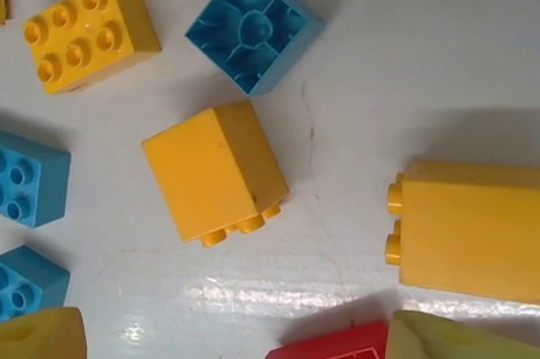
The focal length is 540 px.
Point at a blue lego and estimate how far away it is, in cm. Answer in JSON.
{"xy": [12, 175], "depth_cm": 22.7}
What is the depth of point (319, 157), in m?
0.192
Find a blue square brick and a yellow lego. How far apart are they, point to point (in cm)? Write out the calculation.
Blue square brick: pixel (251, 29), depth: about 18.3 cm
Yellow lego: pixel (215, 168), depth: about 17.5 cm
Gap in the image plane: about 4.9 cm
Depth gap = 18.3 - 17.5 = 0.8 cm
Straight-line distance = sqrt(gap in the image plane^2 + depth gap^2) = sqrt(4.9^2 + 0.8^2) = 5.0 cm
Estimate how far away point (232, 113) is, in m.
0.184
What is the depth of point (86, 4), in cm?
19.8
